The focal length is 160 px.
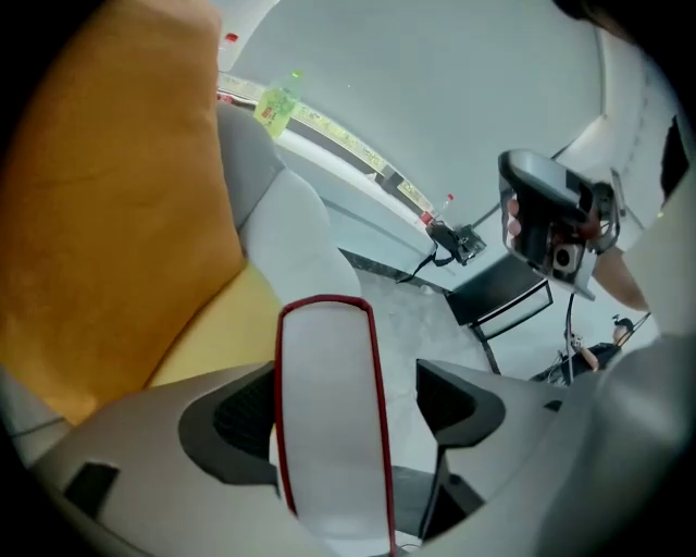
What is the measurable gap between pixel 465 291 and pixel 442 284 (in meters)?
0.360

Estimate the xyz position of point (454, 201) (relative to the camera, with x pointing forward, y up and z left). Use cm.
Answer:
(87.6, 48.5, -66.0)

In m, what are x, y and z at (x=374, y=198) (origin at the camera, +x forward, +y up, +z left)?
(0.554, 0.290, -0.092)

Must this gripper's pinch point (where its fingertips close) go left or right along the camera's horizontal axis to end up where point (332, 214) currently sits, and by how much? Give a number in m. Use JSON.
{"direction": "left", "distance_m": 0.073}

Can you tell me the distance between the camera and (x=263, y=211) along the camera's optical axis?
0.315m

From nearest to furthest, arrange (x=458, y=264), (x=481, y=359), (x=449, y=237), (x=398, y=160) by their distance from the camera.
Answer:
(x=398, y=160) → (x=449, y=237) → (x=458, y=264) → (x=481, y=359)

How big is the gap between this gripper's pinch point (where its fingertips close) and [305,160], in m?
0.498

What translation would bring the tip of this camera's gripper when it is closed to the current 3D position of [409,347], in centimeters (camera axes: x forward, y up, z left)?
(69.1, -31.1, -31.0)

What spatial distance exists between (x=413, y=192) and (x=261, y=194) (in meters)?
0.848

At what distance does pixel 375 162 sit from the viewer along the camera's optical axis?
696mm

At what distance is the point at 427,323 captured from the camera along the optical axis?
3.442 feet

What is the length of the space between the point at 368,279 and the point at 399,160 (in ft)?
2.047

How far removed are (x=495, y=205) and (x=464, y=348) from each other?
1.222 m

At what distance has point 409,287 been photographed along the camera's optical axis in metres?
1.172

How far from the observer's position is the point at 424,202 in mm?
925

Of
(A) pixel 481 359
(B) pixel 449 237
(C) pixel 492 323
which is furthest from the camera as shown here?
(C) pixel 492 323

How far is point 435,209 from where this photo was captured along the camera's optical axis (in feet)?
2.254

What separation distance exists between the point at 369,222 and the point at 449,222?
0.744m

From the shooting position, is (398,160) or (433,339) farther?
(433,339)

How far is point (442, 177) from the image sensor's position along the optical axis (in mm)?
730

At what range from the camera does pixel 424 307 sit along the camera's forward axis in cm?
115.0

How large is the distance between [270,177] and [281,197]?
0.058 meters

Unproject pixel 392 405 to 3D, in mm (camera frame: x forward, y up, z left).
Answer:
(550, -507, -171)

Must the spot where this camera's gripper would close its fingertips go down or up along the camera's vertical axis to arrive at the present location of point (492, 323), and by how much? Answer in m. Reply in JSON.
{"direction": "down", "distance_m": 0.472}

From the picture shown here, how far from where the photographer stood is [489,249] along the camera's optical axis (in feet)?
3.412

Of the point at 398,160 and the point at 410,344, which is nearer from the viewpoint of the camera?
the point at 398,160

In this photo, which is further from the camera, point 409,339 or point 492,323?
point 492,323
